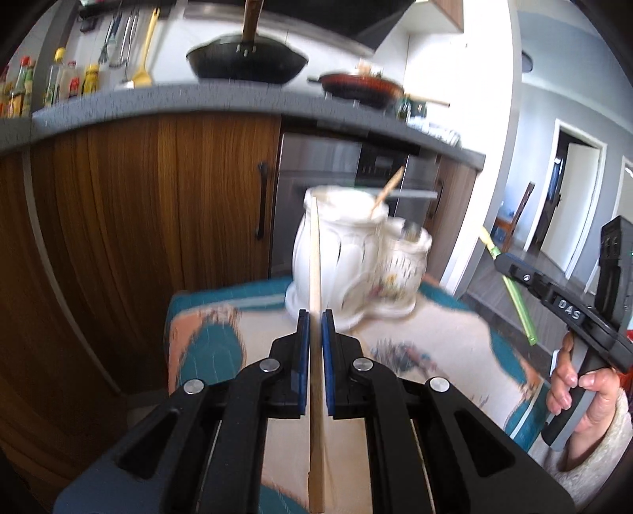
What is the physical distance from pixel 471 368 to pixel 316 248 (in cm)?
26.7

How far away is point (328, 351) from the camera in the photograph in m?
0.092

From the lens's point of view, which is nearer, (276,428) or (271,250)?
(276,428)

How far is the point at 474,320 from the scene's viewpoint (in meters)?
0.330

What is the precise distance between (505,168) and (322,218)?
1.262m

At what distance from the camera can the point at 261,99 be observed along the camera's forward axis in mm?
319

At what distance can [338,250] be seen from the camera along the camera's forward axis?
219mm

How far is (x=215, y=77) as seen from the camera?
46.3 centimetres

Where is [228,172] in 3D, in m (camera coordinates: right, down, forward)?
(-0.146, -0.148, 0.379)

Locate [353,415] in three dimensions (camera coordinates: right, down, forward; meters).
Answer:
(0.013, 0.051, 0.067)

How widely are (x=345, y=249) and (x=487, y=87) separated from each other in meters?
1.262

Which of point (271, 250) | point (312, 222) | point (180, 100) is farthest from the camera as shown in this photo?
point (271, 250)

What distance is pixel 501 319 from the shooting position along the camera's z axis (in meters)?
1.176

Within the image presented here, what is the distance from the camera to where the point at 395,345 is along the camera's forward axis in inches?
10.90

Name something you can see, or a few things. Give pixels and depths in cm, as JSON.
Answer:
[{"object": "white ceramic double-pot utensil holder", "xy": [344, 253], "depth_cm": 21.9}, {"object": "teal-and-peach patterned cloth", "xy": [206, 348], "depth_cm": 22.8}, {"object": "thin pale wooden chopstick", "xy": [315, 276], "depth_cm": 14.0}]

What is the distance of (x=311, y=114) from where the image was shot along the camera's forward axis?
378 mm

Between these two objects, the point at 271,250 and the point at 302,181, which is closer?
the point at 302,181

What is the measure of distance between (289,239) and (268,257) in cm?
6.0
